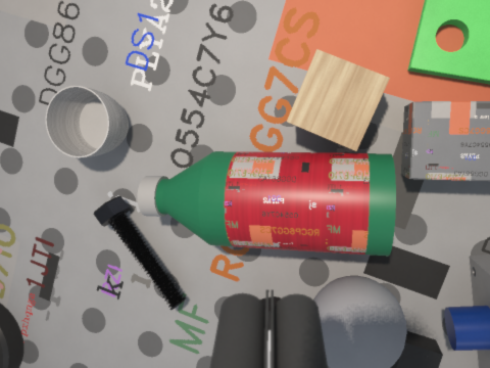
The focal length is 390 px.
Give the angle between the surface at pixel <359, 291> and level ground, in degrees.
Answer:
65 degrees.
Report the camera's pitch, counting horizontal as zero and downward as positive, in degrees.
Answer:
75 degrees.
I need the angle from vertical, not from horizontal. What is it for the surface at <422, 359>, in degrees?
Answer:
90 degrees.
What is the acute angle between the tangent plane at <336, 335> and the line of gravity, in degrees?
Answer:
65 degrees.
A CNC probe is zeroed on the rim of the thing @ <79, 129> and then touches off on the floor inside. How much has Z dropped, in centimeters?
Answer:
3.2 centimeters.
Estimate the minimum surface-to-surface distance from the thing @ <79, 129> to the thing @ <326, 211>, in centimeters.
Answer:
3.8 centimeters.
